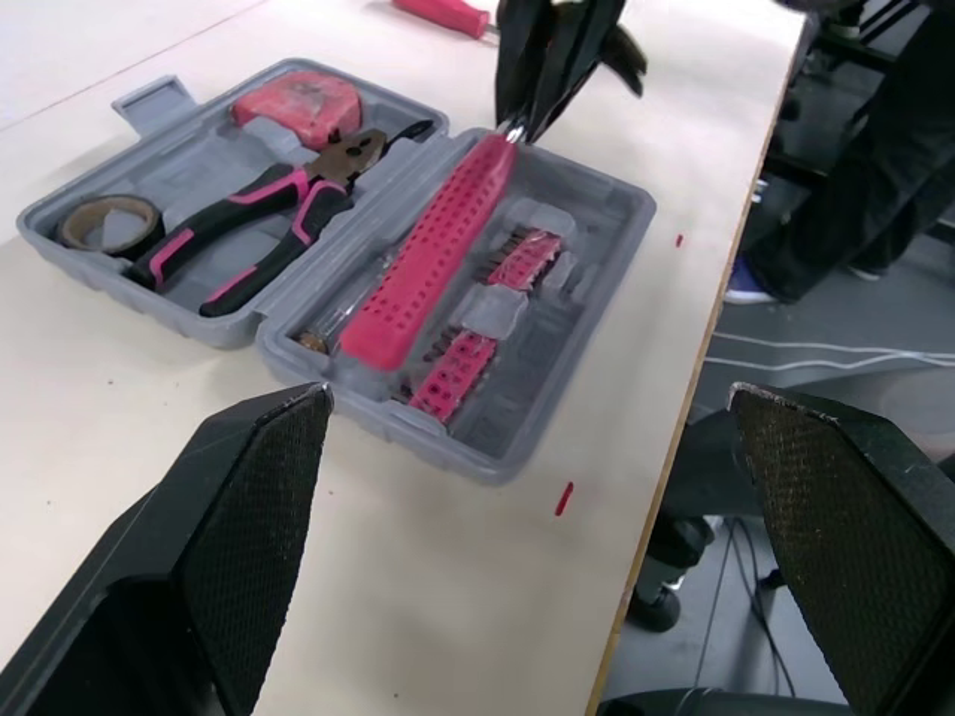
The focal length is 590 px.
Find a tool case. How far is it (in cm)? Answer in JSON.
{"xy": [190, 157], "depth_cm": 30.2}
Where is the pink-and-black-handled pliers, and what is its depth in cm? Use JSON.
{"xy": [320, 185], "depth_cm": 28.9}
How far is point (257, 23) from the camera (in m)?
0.420
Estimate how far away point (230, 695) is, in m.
0.064
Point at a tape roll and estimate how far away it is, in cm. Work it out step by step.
Location: (87, 217)
Edge pixels: (68, 214), (165, 234)
Size in pixels = √((165 − 68)² + (234 − 214)²) = 99 px
True size ≈ 4.2 cm
Distance from the camera = focal length × true size ÷ size in pixels = 590 × 4.2 ÷ 99 = 25.0 cm
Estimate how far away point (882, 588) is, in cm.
6.5
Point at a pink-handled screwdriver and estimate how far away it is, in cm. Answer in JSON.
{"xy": [469, 26], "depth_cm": 44.1}
